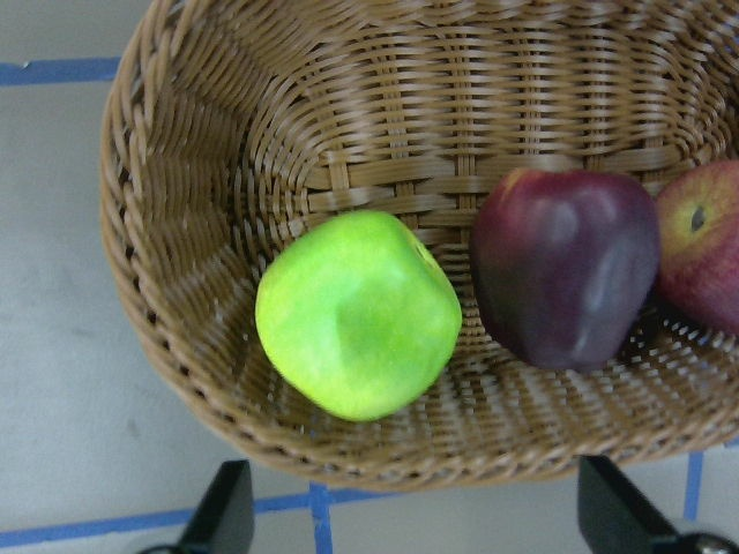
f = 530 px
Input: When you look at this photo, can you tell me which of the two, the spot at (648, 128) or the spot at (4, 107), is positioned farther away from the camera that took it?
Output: spot at (648, 128)
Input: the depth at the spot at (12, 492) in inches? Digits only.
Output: 11
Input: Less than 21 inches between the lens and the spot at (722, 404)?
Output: Yes
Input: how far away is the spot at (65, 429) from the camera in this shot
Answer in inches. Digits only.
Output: 11
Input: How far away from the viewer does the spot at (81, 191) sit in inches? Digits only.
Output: 10
